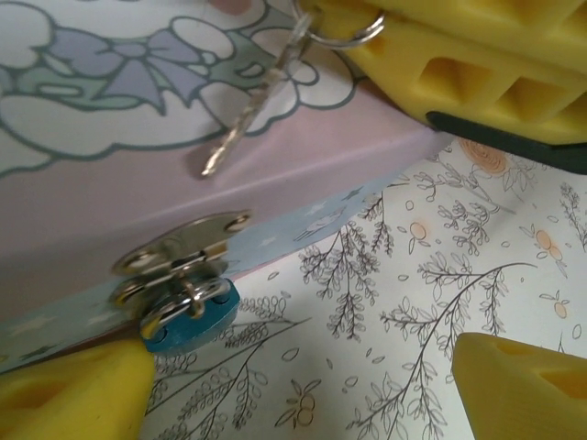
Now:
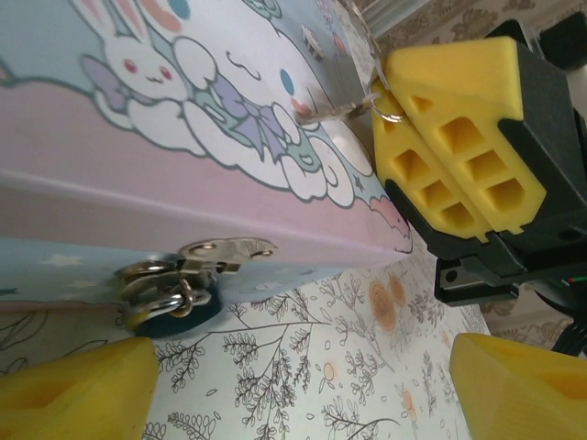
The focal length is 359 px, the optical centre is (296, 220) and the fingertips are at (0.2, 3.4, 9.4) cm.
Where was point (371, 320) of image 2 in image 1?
[467, 167]
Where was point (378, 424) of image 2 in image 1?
[502, 271]
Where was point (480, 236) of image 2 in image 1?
out of view
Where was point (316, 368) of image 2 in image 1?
[400, 230]
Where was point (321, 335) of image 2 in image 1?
[398, 197]
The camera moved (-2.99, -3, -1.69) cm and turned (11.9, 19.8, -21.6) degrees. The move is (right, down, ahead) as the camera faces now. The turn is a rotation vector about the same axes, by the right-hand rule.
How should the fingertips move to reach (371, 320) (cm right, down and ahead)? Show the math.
Match in image 1: (467, 167)
Lens distortion: small
Without the rotation = (467, 167) rotated by (-11.9, -19.8, 21.6) degrees = (328, 281)
Parallax in x = 328 - 371 = -43 px
Pixels from centre = 328 - 296 = 32 px
Depth = (focal length * move right - pixels from centre * move ahead) / parallax = (359 * (-2.99) - 32 * (-1.69)) / (-43) = (-1073.41 - (-54.08)) / (-43) = -1019.33 / (-43) = 23.7 cm
Right of the camera = (x - centre x) * depth / focal length = (371 - 296) * 23.7 / 359 = 5.0 cm
Down from the camera = (y - centre y) * depth / focal length = (320 - 220) * 23.7 / 359 = 6.6 cm
Offset = (right, down, depth) - fingertips = (5.0, 6.6, 23.7) - (0.2, 3.4, 9.4) = (4.8, 3.2, 14.3) cm
Would closing now pinch that exact spot? no
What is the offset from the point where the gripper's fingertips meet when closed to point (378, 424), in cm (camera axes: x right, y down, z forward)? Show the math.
Match in image 1: (502, 271)
Lens distortion: small
Without the rotation = (502, 271) rotated by (-11.9, -19.8, 21.6) degrees = (326, 387)
Parallax in x = 326 - 378 = -52 px
Pixels from centre = 326 - 296 = 30 px
Depth = (focal length * move right - pixels from centre * move ahead) / parallax = (359 * (-2.99) - 30 * (-1.69)) / (-52) = (-1073.41 - (-50.7)) / (-52) = -1022.71 / (-52) = 19.7 cm
Right of the camera ~ 4.5 cm
Down from the camera ~ 11.4 cm
Offset = (right, down, depth) - fingertips = (4.5, 11.4, 19.7) - (0.2, 3.4, 9.4) = (4.3, 8.0, 10.3) cm
Would closing now pinch that exact spot? no
